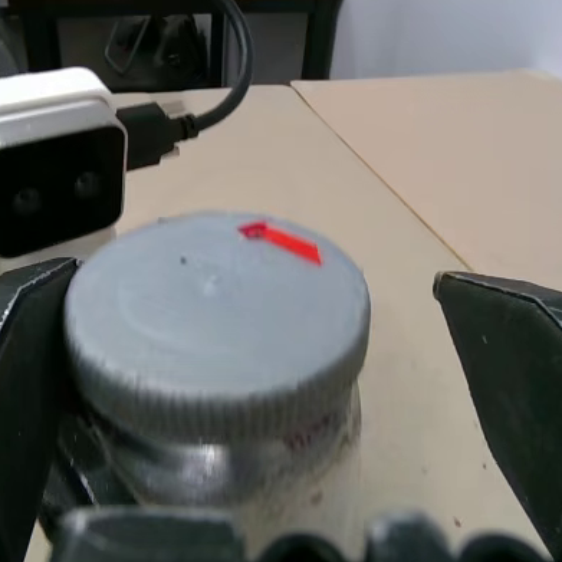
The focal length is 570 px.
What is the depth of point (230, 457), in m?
0.076
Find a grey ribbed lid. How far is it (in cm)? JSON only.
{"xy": [207, 335], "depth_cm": 8.1}
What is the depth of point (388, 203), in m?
0.487
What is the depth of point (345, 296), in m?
0.090
